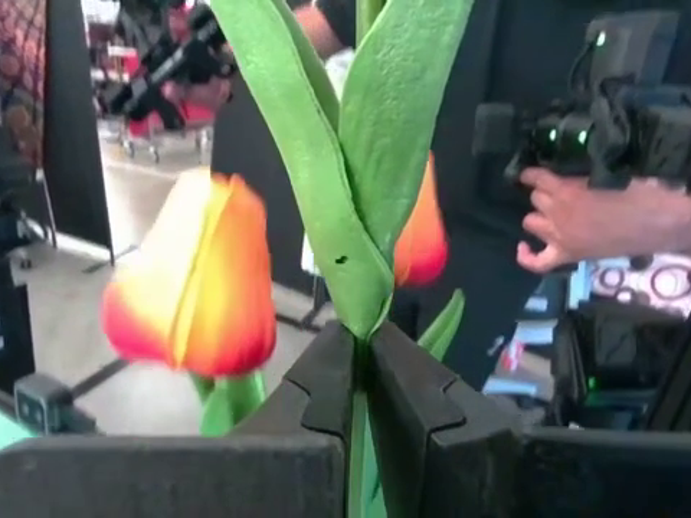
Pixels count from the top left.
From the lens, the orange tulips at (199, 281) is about 82 mm away.
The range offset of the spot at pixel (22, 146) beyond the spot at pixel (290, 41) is 2395 mm.
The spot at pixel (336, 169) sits 89 mm from the camera.
